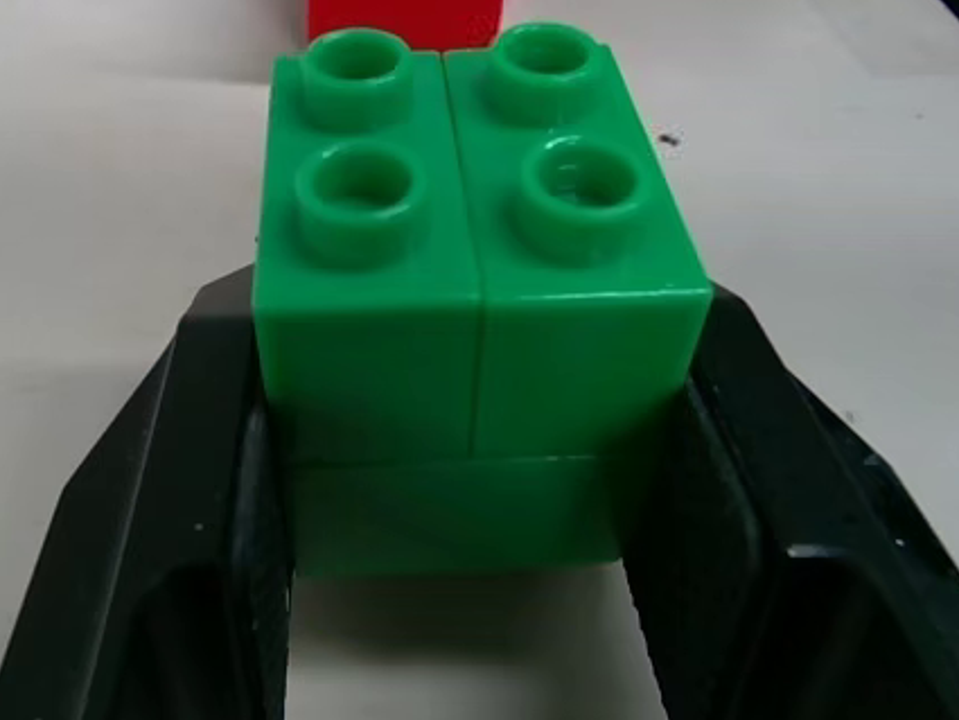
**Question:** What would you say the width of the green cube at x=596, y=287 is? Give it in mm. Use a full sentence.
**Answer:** For the green cube at x=596, y=287, the width is 16mm.

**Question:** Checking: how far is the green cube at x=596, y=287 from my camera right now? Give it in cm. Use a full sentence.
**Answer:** The z-distance from the camera to the green cube at x=596, y=287 is 6cm.

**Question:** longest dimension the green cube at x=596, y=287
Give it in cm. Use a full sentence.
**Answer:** End to end, the green cube at x=596, y=287 spans about 4cm.

